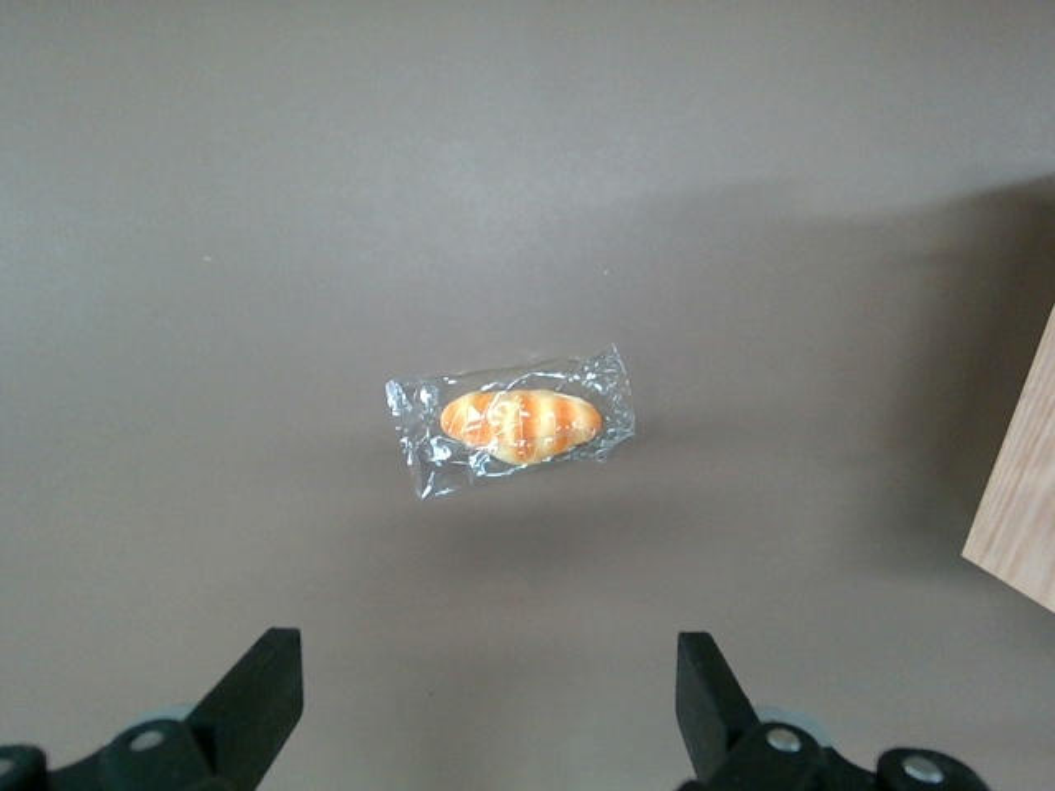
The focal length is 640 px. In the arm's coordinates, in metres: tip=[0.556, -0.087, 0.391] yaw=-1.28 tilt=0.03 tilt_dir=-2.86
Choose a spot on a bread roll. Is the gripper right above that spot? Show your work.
Bread roll: pixel (513, 424)
Spot straight below the gripper: (514, 379)
Error right in the picture ≈ -0.001 m
Error up in the picture ≈ -0.035 m
Picture right, in the arm's axes = (cos(yaw), sin(yaw)) = (cos(-1.28), sin(-1.28)) = (0.287, -0.958)
Picture up, in the arm's axes = (-sin(yaw), cos(yaw)) = (0.958, 0.287)
Move = error right × picture right + error up × picture up = -0.001 × (0.287, -0.958) + (-0.035) × (0.958, 0.287) = (-0.034, -0.009) m
Target = tip + move = (0.556, -0.087) + (-0.034, -0.009) = (0.522, -0.096) m
Length of the move = √((-0.034)² + (-0.009)²) = 0.035 m
Lined up (within 0.02 m)? 0.035 ≥ 0.02, so no
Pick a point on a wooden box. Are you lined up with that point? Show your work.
Wooden box: pixel (1026, 496)
Spot straight below the gripper: (514, 379)
Error right in the picture ≈ 0.350 m
Error up in the picture ≈ -0.067 m
Picture right, in the arm's axes = (cos(yaw), sin(yaw)) = (cos(-1.28), sin(-1.28)) = (0.287, -0.958)
Picture up, in the arm's axes = (-sin(yaw), cos(yaw)) = (0.958, 0.287)
Move = error right × picture right + error up × picture up = 0.350 × (0.287, -0.958) + (-0.067) × (0.958, 0.287) = (0.036, -0.355) m
Target = tip + move = (0.556, -0.087) + (0.036, -0.355) = (0.592, -0.442) m
Length of the move = √(0.036² + (-0.355)²) = 0.357 m
Lined up (within 0.02 m)? 0.357 ≥ 0.02, so no
